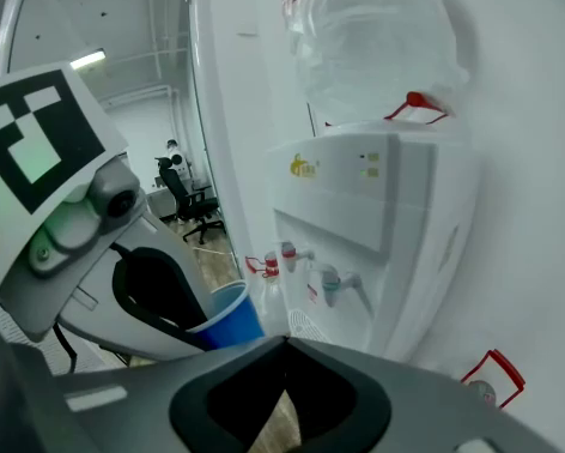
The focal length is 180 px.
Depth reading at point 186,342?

90 millimetres

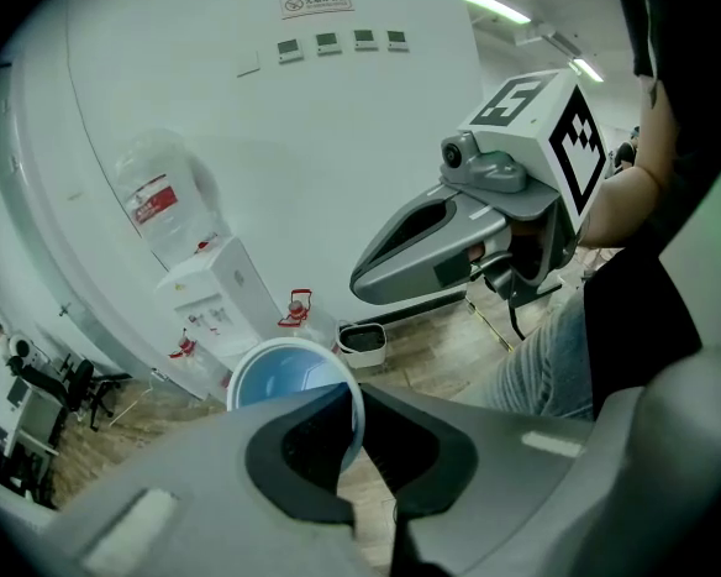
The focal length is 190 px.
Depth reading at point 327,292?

965 millimetres

